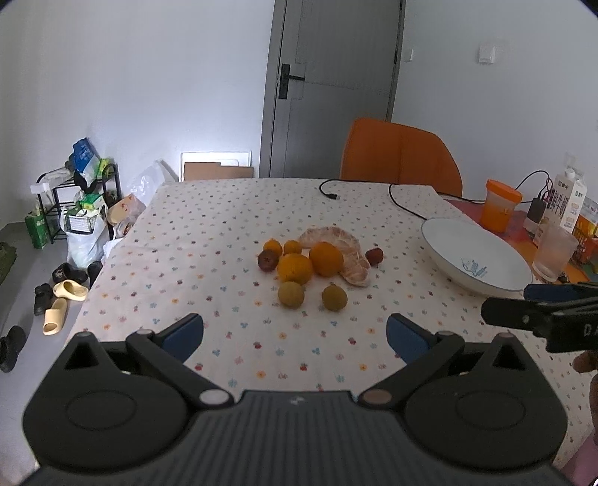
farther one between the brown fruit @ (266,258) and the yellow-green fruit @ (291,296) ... The brown fruit.
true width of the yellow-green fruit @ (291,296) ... 3 centimeters.
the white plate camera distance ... 42 centimeters.
